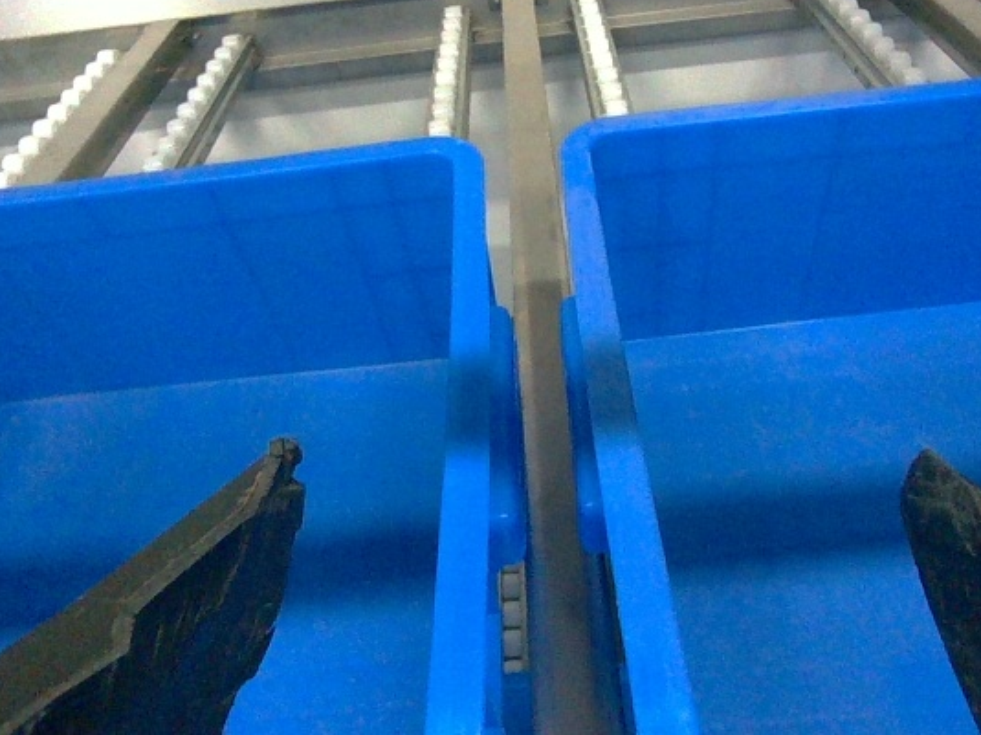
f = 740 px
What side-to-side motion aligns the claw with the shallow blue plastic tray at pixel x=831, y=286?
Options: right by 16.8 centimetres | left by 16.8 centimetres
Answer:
right by 16.8 centimetres
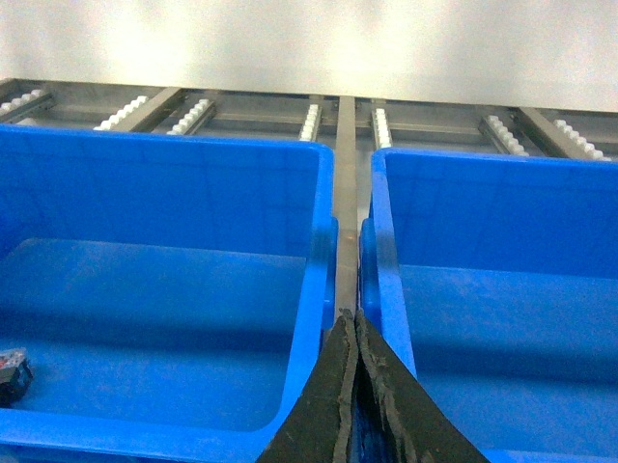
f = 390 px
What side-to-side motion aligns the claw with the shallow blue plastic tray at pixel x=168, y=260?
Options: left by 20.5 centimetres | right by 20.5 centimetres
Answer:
left by 20.5 centimetres
